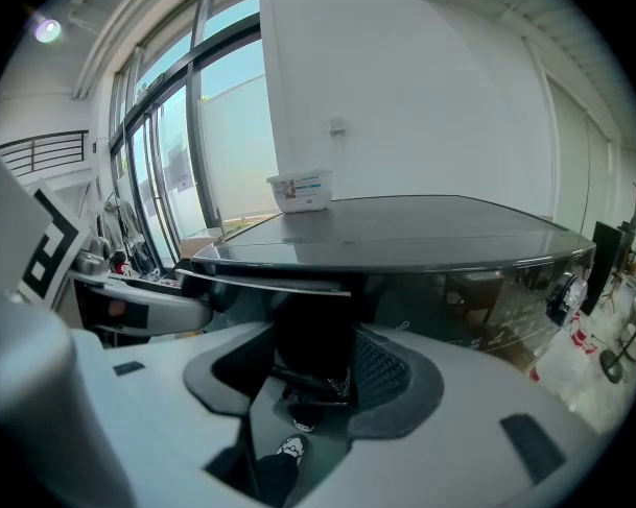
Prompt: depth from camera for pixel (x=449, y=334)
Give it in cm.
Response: Around 10.1 centimetres.

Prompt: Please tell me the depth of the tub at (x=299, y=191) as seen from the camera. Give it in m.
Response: The depth is 0.347 metres.

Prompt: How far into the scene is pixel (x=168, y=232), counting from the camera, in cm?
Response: The camera is 153.7 centimetres from pixel (x=168, y=232).

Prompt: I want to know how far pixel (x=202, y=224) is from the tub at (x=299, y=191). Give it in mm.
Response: About 1665 millimetres, straight-line.

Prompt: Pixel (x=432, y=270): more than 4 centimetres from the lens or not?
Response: yep

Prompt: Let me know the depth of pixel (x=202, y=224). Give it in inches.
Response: Looks like 57.5 inches.

